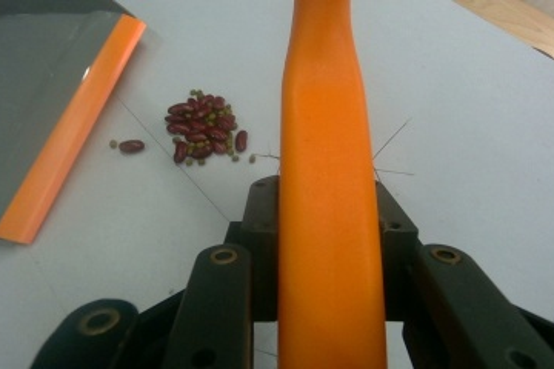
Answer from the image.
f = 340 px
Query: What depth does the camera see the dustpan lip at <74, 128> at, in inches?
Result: 8.0 in.
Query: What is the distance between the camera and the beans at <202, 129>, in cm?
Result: 22.0 cm.
